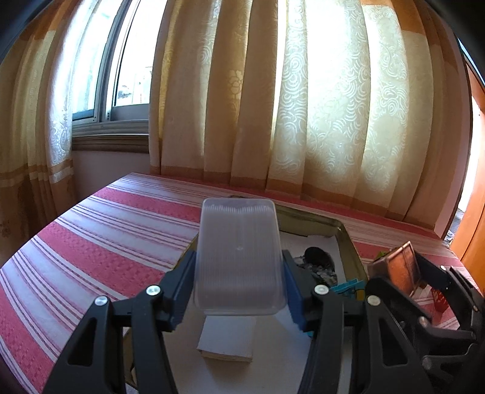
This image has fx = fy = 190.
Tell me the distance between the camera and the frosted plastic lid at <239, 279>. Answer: 96 mm, roughly.
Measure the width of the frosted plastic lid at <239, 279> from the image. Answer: I'd say 50 mm.
